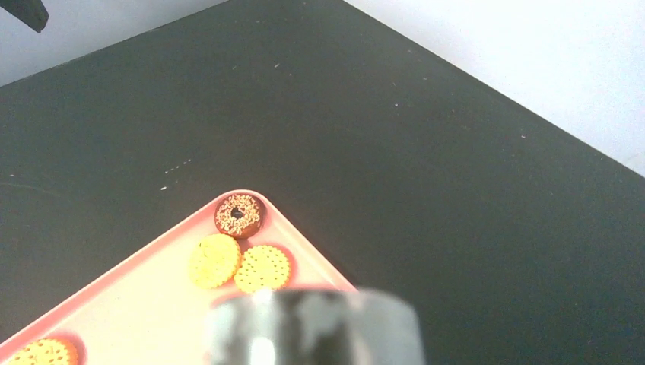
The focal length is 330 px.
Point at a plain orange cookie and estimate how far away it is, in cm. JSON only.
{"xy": [265, 269], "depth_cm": 27.7}
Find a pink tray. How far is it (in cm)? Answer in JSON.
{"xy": [131, 321], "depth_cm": 26.1}
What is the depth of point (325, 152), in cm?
36.9
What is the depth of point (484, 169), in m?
0.360
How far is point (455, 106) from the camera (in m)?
0.416
